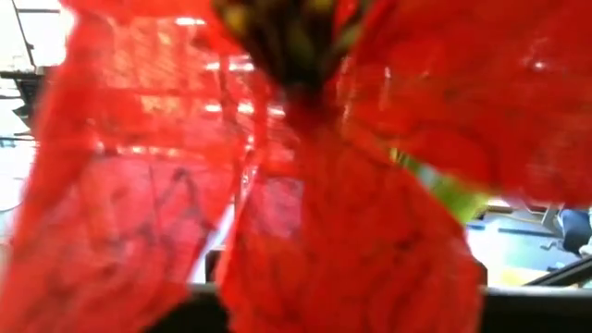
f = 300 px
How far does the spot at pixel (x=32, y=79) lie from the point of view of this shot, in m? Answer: 1.76
